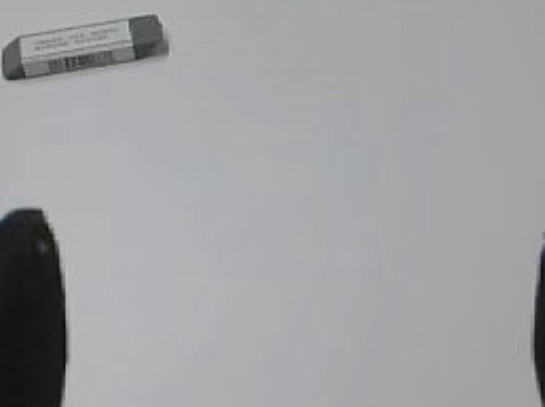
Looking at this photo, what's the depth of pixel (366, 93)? 40.4 cm
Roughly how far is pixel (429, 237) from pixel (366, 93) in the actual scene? 6.6 cm
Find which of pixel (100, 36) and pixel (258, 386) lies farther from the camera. Pixel (100, 36)
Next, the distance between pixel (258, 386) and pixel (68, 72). 14.8 cm
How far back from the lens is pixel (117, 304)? 36.3 cm
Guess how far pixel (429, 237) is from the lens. 37.4 cm
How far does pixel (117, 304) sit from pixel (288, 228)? 6.5 cm
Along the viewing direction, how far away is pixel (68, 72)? 41.0 cm
